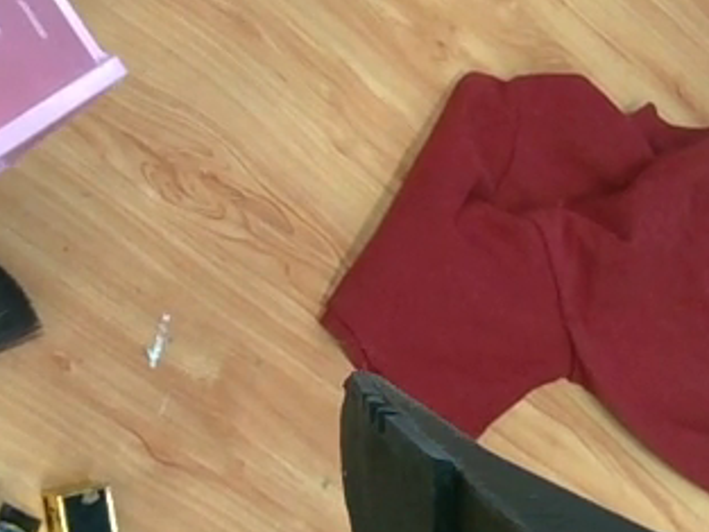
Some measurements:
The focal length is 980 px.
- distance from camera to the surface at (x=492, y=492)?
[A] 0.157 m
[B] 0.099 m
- B
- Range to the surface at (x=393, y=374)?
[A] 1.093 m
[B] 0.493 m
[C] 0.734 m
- B
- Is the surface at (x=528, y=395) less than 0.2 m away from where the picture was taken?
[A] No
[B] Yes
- A
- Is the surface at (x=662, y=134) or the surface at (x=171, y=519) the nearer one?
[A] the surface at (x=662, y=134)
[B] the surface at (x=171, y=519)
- B
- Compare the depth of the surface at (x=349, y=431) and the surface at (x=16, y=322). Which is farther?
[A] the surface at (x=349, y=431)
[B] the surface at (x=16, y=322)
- B
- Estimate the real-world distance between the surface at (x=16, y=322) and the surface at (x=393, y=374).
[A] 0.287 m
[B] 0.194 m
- B
